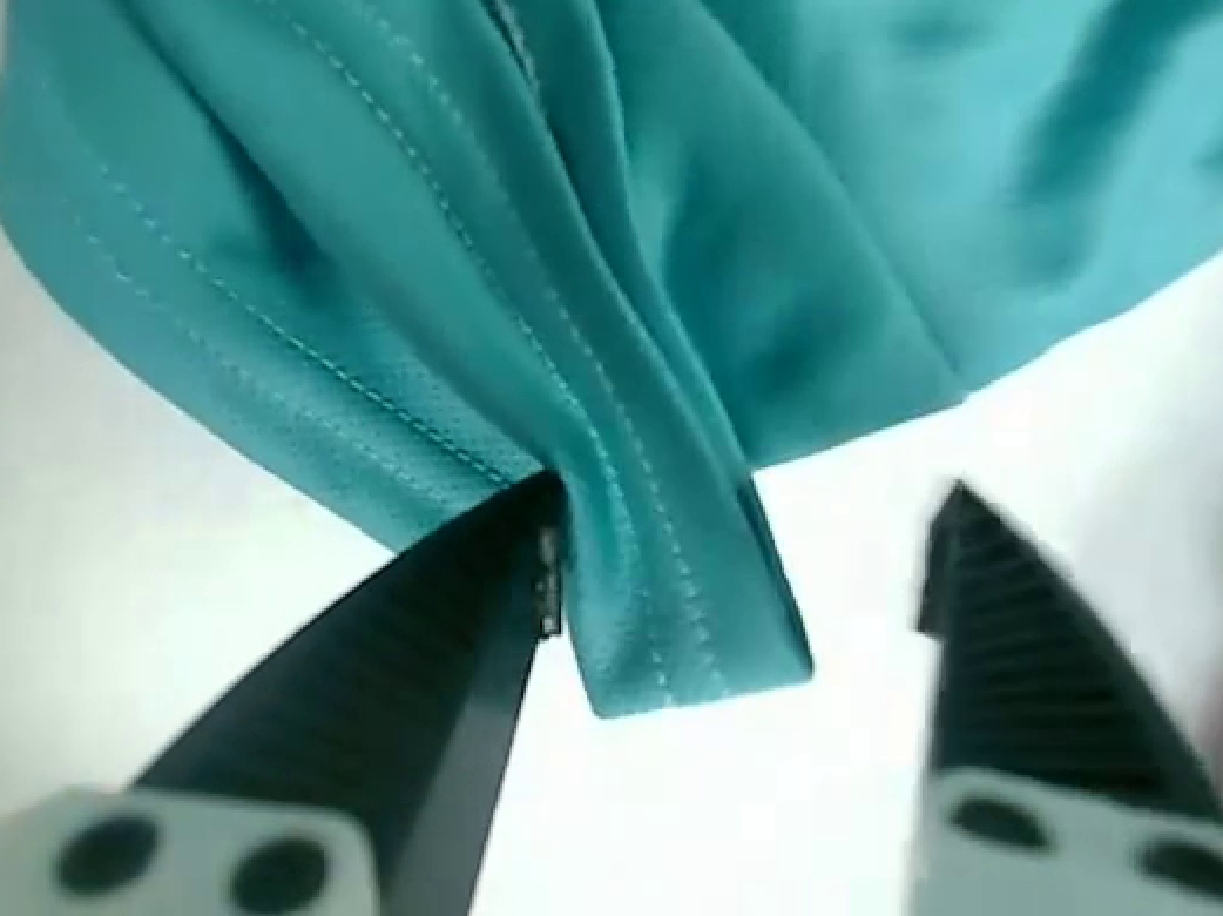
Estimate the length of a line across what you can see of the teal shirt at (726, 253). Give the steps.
True size: about 15.3 cm
Edges: (22, 253), (1212, 253)
Apparent size = 1212 - 22 = 1190 px
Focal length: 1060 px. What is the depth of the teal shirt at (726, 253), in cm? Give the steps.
Depth = focal length * true size / apparent size = 1060 * 15.3 / 1190 = 13.6 cm
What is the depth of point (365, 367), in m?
0.131
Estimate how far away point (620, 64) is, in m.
0.125
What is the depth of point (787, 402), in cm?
14.0
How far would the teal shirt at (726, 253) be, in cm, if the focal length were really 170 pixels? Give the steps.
Depth = focal length * true size / apparent size = 170 * 15.3 / 1190 = 2.2 cm
